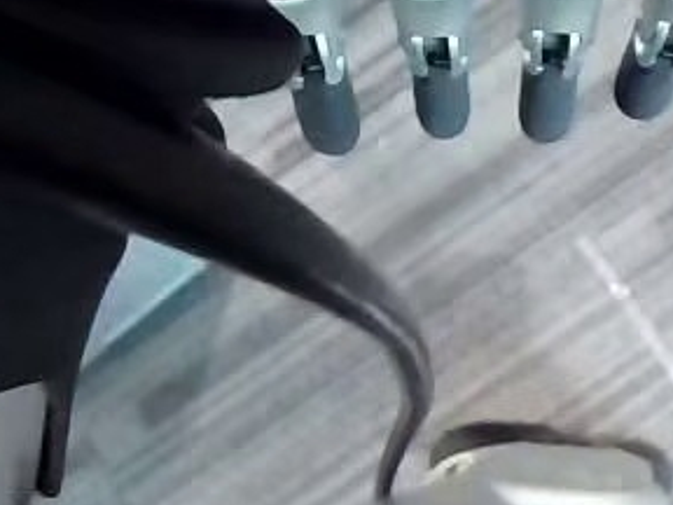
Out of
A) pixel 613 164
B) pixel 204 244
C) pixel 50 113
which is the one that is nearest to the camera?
pixel 50 113

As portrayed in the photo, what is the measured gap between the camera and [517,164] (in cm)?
61.6

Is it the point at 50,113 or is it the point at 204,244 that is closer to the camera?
the point at 50,113

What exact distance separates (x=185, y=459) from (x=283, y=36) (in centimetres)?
64.3

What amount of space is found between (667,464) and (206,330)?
0.420m

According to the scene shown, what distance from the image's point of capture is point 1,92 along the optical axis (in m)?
0.052

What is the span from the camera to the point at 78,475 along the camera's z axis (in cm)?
69.3

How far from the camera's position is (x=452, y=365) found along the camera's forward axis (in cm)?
59.5

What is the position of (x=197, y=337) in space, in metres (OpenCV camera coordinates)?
(-0.123, 0.079, 0.682)

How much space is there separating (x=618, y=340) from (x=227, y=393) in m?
0.349

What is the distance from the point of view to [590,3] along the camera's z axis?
0.145 metres

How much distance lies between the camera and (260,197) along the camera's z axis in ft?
0.262

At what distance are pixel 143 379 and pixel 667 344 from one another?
47.1 cm

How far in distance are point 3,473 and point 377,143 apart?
595 millimetres

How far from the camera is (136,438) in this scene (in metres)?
0.682

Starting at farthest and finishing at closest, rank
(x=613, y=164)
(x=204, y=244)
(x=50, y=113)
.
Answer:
(x=613, y=164) > (x=204, y=244) > (x=50, y=113)

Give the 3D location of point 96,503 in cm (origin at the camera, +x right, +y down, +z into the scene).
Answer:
(-21.1, 22.8, 68.1)

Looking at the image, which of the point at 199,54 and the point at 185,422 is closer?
the point at 199,54

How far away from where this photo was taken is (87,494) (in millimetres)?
685

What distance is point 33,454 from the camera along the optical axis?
0.097m

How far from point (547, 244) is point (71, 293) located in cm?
55.9

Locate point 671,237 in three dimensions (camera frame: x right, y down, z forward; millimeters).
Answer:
(280, -15, 553)

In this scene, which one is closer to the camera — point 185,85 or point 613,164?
point 185,85
